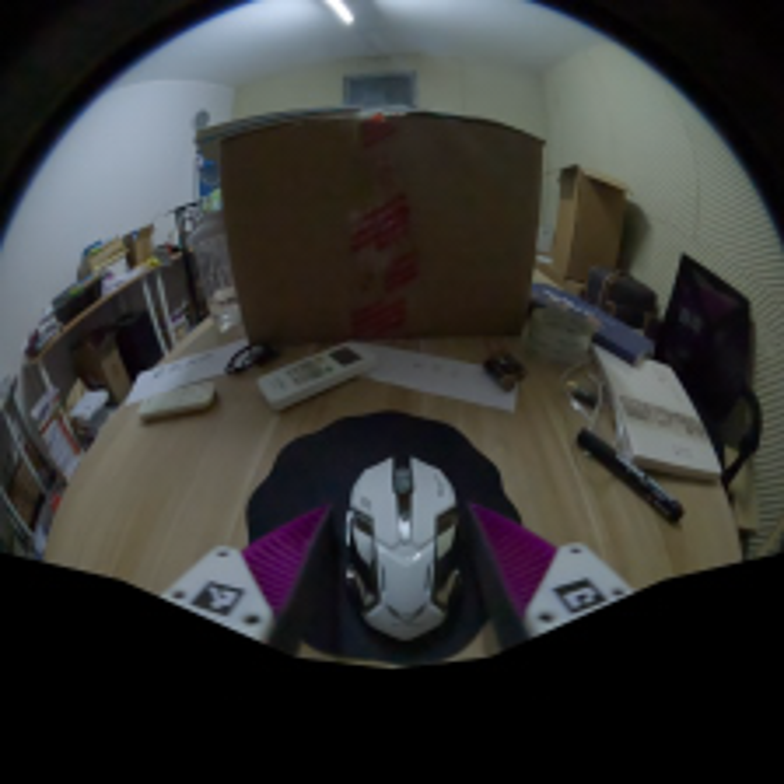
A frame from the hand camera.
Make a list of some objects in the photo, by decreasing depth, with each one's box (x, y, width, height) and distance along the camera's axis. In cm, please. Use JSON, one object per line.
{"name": "large cardboard box", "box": [553, 164, 73, 120], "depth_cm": 132.6}
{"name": "clear plastic container", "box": [189, 214, 53, 118], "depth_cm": 39.5}
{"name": "white paper sheet", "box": [126, 340, 119, 66], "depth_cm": 38.9}
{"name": "white paper sheet", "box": [360, 343, 158, 70], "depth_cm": 36.3}
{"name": "clear plastic container", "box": [528, 308, 70, 56], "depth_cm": 35.7}
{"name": "small brown object", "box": [483, 354, 42, 38], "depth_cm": 34.1}
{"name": "large cardboard box", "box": [220, 112, 322, 231], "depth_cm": 32.9}
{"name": "white remote control", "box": [259, 343, 115, 67], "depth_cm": 31.9}
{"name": "white remote control", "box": [140, 382, 74, 42], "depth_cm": 30.7}
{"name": "black mouse pad", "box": [245, 413, 273, 252], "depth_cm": 24.5}
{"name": "white computer mouse", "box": [346, 458, 112, 182], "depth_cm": 17.6}

